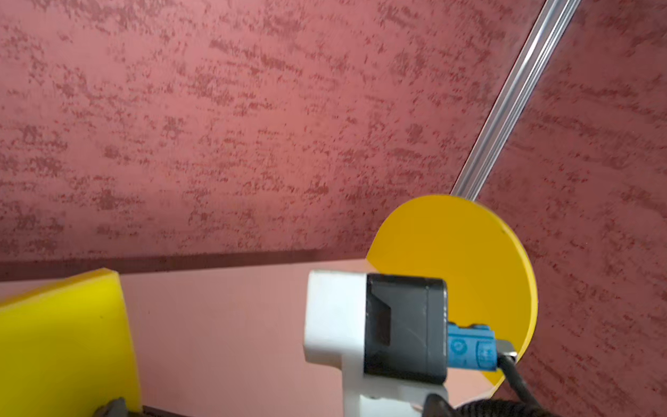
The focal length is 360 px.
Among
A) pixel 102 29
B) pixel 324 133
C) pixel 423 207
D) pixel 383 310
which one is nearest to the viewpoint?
pixel 383 310

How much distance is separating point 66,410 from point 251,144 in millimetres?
335

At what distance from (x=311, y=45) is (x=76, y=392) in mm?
380

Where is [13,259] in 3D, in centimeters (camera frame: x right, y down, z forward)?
(-32.9, 4.9, 32.0)

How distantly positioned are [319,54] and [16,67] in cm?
29.8

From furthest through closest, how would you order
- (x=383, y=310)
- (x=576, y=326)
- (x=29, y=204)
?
(x=576, y=326) > (x=29, y=204) > (x=383, y=310)

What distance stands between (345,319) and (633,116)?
659mm

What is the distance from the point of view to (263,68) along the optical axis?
15.29 inches

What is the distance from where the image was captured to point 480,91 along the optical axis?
66.3 centimetres

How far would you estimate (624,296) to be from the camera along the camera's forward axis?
0.60m

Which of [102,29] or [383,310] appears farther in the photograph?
[102,29]

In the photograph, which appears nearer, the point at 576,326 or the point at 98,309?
the point at 98,309

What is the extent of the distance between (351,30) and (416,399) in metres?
0.41

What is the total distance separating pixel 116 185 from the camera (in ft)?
1.14

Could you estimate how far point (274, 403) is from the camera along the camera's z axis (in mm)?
262

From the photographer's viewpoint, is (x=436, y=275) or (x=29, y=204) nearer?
(x=29, y=204)

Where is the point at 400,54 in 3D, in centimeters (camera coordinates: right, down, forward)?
(8.4, -19.2, 50.1)

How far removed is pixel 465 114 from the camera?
0.67 meters

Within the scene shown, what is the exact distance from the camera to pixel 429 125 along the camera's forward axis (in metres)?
0.62

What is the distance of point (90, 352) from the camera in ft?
0.42

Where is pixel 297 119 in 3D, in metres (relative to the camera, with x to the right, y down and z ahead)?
(-0.048, -0.104, 0.448)

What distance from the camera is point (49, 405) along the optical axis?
11.7 cm

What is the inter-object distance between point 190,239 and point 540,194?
1.929 ft
